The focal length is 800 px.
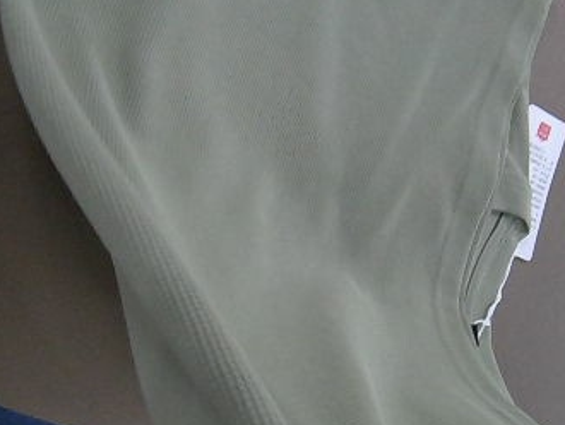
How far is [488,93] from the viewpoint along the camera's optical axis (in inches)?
19.77

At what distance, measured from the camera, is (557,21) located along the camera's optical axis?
55.7cm

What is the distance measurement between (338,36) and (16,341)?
0.23m

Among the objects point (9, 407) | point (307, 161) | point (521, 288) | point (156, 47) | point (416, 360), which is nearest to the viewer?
point (9, 407)

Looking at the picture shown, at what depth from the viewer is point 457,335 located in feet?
1.55

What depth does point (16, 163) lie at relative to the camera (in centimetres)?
35.8

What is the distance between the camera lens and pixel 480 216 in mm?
491

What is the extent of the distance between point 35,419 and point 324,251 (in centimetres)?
16.6

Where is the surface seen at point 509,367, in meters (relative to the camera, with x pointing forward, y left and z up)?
(0.531, -0.155, -0.106)

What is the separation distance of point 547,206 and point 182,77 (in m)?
0.29

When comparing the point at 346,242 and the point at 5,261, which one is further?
the point at 346,242

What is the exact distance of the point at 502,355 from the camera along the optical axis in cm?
52.8

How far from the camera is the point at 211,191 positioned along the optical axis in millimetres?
390

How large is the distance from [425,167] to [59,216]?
215mm

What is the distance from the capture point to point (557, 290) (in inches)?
22.05

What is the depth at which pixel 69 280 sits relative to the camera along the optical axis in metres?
0.37

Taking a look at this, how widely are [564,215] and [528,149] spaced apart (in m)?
0.07

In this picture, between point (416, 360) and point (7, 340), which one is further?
point (416, 360)

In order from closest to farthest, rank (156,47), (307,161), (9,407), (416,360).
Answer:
(9,407) → (156,47) → (307,161) → (416,360)

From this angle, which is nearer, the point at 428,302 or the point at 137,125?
the point at 137,125

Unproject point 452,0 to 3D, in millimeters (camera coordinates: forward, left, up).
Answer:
(491, -104, 128)

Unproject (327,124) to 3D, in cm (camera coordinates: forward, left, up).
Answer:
(43.3, -2.5, 4.7)
